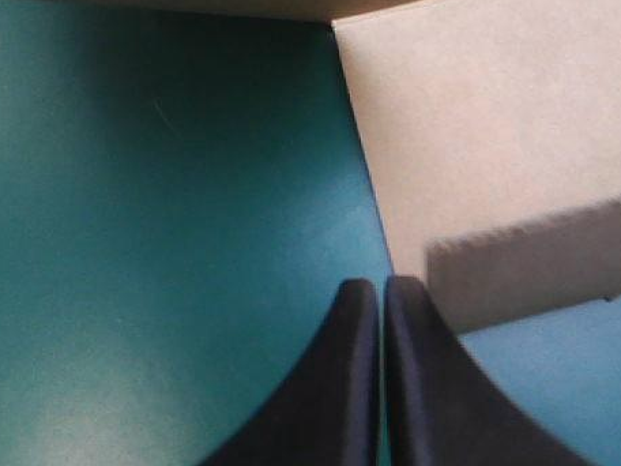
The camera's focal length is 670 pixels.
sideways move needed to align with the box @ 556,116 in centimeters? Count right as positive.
5.7

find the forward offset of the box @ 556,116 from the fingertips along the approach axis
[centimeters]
10.3

